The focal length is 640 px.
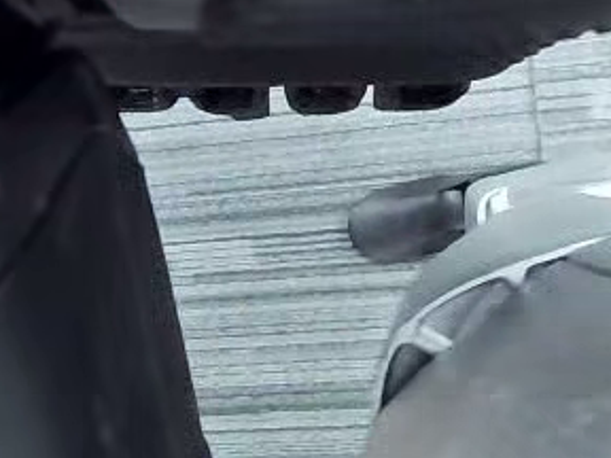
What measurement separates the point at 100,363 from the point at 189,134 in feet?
2.07

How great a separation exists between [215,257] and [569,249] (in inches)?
19.06

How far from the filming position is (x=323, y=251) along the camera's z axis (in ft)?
2.11

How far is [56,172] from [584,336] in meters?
0.14

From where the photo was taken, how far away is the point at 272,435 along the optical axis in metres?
0.64

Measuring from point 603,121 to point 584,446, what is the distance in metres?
0.55

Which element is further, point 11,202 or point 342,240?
point 342,240

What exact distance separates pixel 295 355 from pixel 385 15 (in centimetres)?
59.4

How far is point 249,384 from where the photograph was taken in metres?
0.64

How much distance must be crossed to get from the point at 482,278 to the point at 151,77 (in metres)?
0.16

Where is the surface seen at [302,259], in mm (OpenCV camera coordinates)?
(-3, 32, 644)

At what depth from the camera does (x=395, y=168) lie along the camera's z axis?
0.64 m

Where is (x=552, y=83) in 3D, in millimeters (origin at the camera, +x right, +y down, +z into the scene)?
(228, -134, 630)

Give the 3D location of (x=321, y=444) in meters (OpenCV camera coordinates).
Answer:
(0.015, 0.211, 0.632)

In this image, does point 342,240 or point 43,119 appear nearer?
point 43,119

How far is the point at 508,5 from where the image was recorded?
6.3cm

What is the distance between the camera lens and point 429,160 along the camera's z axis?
2.090 ft

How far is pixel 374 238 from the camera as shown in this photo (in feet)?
2.01

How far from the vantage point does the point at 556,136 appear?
0.63 m

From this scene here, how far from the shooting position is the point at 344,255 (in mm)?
640

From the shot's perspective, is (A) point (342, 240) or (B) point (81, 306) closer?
(B) point (81, 306)
